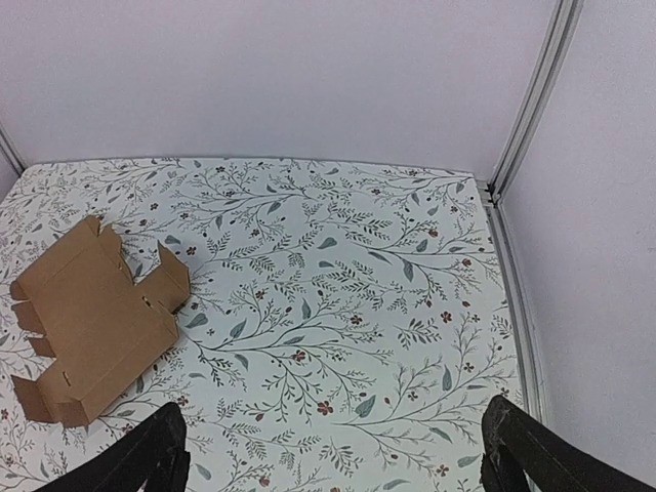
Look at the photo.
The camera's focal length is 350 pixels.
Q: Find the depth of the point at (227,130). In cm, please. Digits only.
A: 61.7
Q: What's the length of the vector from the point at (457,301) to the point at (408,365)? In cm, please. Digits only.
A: 12.5
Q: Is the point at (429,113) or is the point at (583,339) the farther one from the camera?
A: point at (429,113)
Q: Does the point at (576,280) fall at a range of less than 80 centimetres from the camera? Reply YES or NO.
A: YES.
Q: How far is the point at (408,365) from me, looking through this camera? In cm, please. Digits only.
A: 42.3
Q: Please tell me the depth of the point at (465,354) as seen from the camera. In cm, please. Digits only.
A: 43.1
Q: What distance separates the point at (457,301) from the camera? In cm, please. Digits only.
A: 48.0
